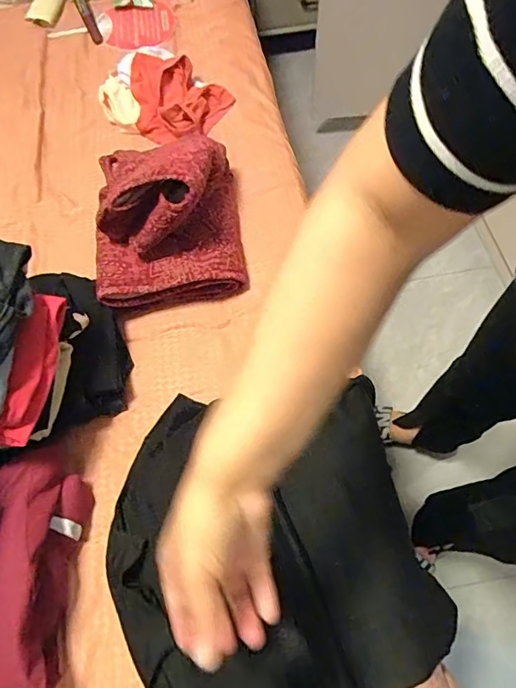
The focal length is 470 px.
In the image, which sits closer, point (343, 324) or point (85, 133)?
point (343, 324)

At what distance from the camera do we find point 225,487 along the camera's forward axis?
1.026 ft

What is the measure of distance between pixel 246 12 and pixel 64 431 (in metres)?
1.131

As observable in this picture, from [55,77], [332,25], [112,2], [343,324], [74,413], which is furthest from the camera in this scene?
[332,25]

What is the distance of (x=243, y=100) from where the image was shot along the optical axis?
3.431 feet

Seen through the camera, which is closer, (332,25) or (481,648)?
(481,648)

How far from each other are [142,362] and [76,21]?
1071mm

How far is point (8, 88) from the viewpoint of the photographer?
1.164 meters

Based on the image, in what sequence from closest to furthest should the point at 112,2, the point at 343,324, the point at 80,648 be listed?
the point at 343,324
the point at 80,648
the point at 112,2

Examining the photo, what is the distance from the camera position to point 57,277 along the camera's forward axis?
76.3 centimetres

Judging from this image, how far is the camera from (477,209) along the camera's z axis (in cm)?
28.1

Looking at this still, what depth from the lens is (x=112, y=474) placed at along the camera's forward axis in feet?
2.308

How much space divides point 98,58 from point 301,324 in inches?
47.37

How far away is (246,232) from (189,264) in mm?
163

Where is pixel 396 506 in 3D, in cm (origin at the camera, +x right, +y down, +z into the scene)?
(19.6, 23.0, 67.1)

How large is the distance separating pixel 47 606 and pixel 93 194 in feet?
2.475

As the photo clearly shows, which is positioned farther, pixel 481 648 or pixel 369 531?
pixel 481 648

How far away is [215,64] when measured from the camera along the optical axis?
3.555ft

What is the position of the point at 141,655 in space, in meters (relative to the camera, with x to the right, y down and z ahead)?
(-0.140, 0.374, 0.570)

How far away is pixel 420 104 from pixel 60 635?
692mm

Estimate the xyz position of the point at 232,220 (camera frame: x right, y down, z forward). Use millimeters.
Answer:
(-44, -219, 842)

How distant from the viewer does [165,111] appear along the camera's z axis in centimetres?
98.0

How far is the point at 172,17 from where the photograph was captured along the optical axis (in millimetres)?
1236
